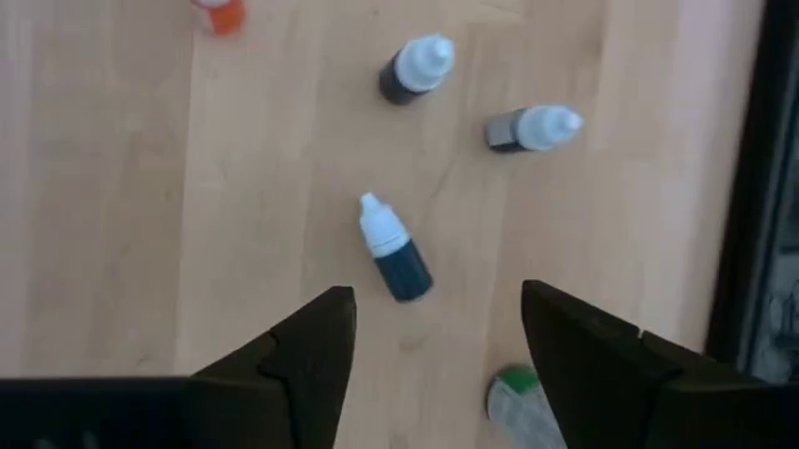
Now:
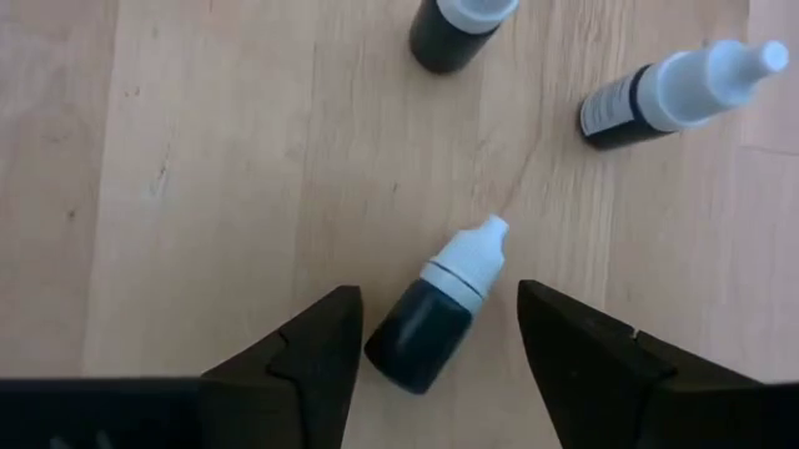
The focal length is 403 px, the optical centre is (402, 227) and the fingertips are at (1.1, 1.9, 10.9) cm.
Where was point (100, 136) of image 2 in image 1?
[184, 143]
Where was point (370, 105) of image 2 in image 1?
[353, 122]
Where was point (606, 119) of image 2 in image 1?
[500, 138]
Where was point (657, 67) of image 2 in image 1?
[522, 115]
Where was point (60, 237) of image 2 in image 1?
[162, 210]
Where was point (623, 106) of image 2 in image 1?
[508, 134]
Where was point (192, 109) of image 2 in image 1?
[240, 125]
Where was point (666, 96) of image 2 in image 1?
[528, 133]
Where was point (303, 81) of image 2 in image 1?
[311, 106]
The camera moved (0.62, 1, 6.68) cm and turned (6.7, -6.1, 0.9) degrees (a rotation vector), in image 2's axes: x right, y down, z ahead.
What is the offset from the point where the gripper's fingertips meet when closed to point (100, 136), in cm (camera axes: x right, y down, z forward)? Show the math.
Same point in image 1: (184, 143)
Lens distortion: small
With the camera's turn undone = (184, 143) rotated by (-6.7, 6.1, -0.9) degrees = (239, 197)
Parallax in x = 239 − 100 = 139 px
Pixels from centre = 239 − 402 = -163 px
Depth = (focal length × move right − pixels from centre × move ahead) / parallax = (403 × 0.62 − (-163) × 6.68) / 139 = (249.86 − (-1088.84)) / 139 = 1338.7 / 139 = 9.6 cm
Right of the camera = (x − centre x) × depth / focal length = (100 − 402) × 9.6 / 403 = -7.2 cm
Down from the camera = (y − centre y) × depth / focal length = (136 − 227) × 9.6 / 403 = -2.2 cm
Offset = (right, down, depth) − fingertips = (-7.2, -2.2, 9.6) − (1.1, 1.9, 10.9) = (-8.3, -4.1, -1.3) cm
Between the fingers? no
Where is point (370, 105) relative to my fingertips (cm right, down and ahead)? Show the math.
Same point in image 1: (353, 122)
Lens distortion: small
With the camera's turn undone = (353, 122) rotated by (-6.7, 6.1, -0.9) degrees = (396, 172)
Parallax in y = 172 − 105 = 67 px
Pixels from centre = 172 − 227 = -55 px
Depth = (focal length × move down − pixels from centre × move ahead) / parallax = (403 × 1 − (-55) × 6.68) / 67 = (403 − (-367.4)) / 67 = 770.4 / 67 = 11.5 cm
Right of the camera = (x − centre x) × depth / focal length = (370 − 402) × 11.5 / 403 = -0.9 cm
Down from the camera = (y − centre y) × depth / focal length = (105 − 227) × 11.5 / 403 = -3.5 cm
Offset = (right, down, depth) − fingertips = (-0.9, -3.5, 11.5) − (1.1, 1.9, 10.9) = (-2.0, -5.4, 0.6) cm
Between the fingers? no
